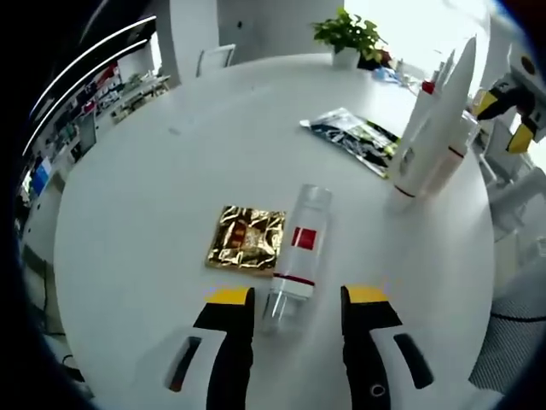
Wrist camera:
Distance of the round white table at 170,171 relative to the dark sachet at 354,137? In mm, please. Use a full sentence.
Measured in 3D, the distance from the dark sachet at 354,137 to the round white table at 170,171 is 275 mm.
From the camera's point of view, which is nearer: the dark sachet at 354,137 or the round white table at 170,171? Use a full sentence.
Between the dark sachet at 354,137 and the round white table at 170,171, the one closer to the camera is the round white table.
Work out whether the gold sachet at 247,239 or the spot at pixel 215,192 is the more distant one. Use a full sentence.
Ranking the gold sachet at 247,239 and the spot at pixel 215,192 by depth, the farther comes out as the spot at pixel 215,192.
